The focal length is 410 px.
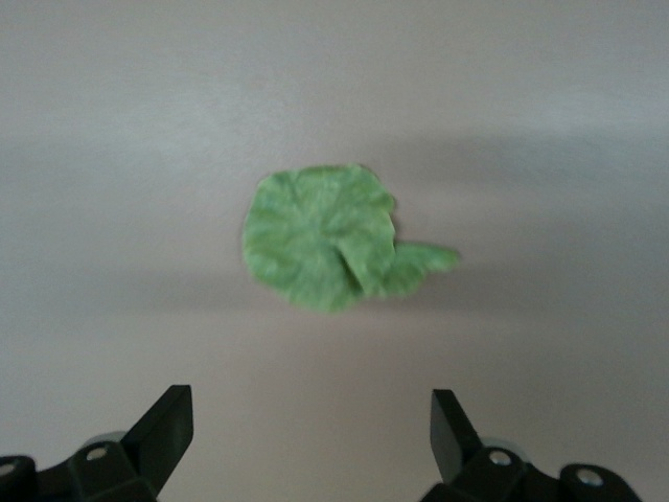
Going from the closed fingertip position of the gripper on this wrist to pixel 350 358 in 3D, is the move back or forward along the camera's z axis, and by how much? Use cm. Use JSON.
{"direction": "forward", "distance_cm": 15.2}

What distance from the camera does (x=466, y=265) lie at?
295mm

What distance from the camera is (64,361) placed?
328 mm

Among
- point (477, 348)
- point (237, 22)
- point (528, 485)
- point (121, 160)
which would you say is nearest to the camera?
point (528, 485)

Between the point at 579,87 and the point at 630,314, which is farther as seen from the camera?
the point at 630,314

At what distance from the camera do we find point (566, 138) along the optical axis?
0.890 feet

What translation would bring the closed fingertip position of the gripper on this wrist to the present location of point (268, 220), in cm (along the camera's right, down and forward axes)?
(-4.0, -8.8, 12.7)

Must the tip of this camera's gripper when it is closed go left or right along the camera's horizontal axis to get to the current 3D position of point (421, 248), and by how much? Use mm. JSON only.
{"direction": "right", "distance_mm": 70}

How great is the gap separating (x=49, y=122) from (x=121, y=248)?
0.099 m

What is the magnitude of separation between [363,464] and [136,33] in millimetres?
366

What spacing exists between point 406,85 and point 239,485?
1.145ft

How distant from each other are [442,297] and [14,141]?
32.9cm

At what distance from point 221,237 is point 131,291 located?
0.085m

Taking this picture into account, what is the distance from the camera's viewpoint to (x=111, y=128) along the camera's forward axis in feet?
0.925

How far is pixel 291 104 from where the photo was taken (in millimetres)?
274

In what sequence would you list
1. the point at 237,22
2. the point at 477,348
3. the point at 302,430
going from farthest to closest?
the point at 302,430 → the point at 477,348 → the point at 237,22

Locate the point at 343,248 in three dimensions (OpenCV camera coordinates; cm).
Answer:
(0.4, -0.5, 28.4)

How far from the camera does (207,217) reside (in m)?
0.294

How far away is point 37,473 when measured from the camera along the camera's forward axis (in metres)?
0.103

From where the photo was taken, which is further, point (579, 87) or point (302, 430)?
point (302, 430)

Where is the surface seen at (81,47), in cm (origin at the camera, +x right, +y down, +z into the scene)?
(-17.3, -14.0, 27.0)

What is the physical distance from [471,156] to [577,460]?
26.5cm

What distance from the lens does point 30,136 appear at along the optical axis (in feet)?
0.936

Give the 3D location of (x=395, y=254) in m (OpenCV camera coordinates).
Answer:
(0.041, -0.001, 0.289)

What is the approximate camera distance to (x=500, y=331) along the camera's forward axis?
1.004 ft

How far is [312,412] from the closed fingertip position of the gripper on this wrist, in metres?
0.178

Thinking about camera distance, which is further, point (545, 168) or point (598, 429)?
point (598, 429)
